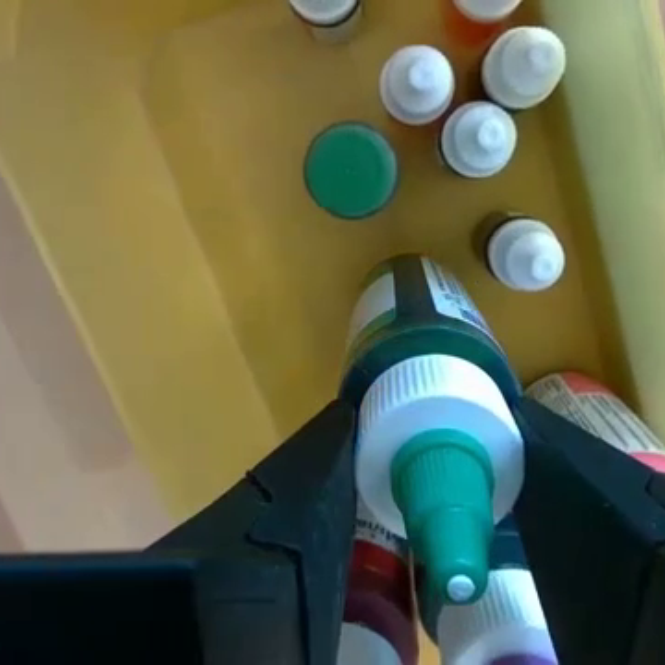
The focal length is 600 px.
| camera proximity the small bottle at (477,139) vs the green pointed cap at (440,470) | the green pointed cap |
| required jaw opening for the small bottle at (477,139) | 0.018 m |
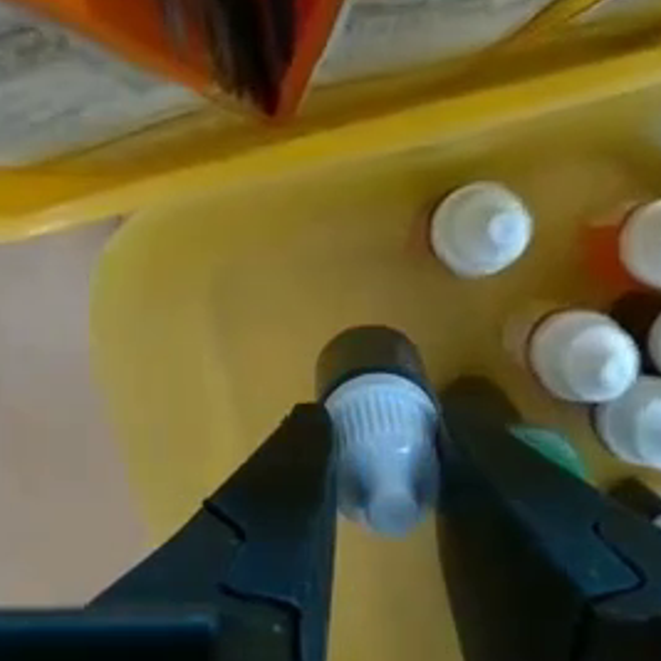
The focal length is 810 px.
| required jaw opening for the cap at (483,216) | 0.019 m |
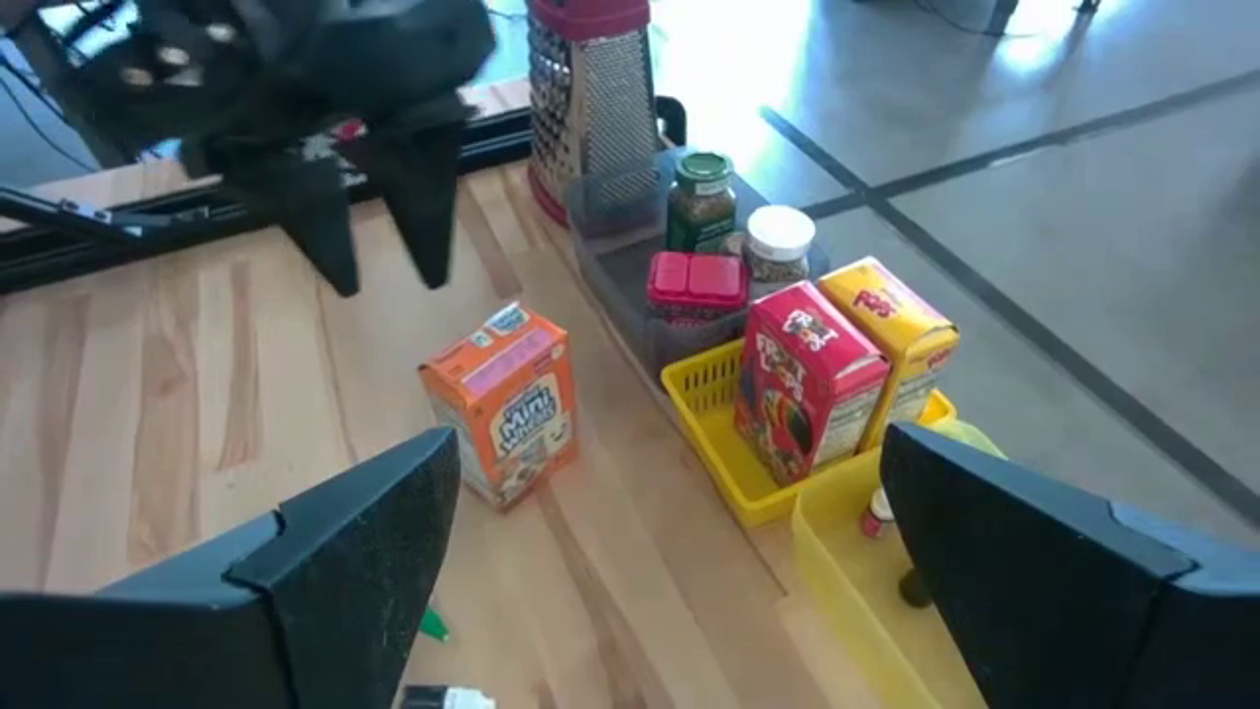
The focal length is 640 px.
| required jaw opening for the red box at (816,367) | 0.090 m |
